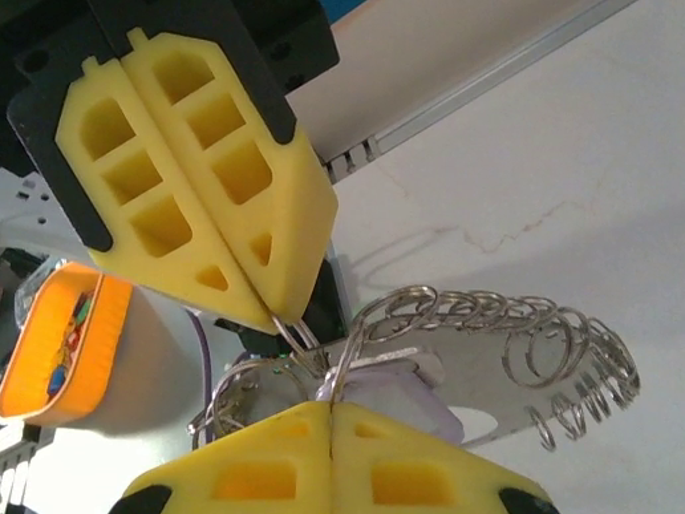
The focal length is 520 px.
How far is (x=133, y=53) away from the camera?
10.3 centimetres

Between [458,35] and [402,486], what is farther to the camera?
[458,35]

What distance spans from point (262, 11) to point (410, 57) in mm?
574

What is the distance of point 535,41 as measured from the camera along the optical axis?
24.45 inches

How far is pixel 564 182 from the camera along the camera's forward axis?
1.621 ft

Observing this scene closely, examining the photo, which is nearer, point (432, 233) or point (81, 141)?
point (81, 141)

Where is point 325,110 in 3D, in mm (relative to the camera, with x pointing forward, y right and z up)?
(702, -23, 198)

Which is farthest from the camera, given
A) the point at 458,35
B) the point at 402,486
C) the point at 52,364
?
the point at 52,364

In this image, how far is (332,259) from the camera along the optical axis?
60.2cm

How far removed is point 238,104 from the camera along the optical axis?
10.3 cm

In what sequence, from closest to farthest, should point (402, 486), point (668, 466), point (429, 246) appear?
point (402, 486) → point (668, 466) → point (429, 246)

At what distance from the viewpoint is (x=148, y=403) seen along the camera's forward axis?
63.9 cm

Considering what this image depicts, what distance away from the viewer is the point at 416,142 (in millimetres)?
628

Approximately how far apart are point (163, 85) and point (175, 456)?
553mm

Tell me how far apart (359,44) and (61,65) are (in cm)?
58.5

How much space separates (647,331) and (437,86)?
1.439 ft

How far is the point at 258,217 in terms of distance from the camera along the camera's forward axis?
0.10 metres

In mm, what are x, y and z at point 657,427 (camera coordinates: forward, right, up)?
(362, 215, -116)

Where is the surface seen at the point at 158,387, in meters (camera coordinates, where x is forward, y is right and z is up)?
(0.645, -0.229, -0.162)

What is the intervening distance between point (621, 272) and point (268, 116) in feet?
1.33

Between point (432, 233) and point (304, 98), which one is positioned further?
point (304, 98)

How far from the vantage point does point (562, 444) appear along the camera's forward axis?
38.7 centimetres

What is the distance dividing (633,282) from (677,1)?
12.70 inches
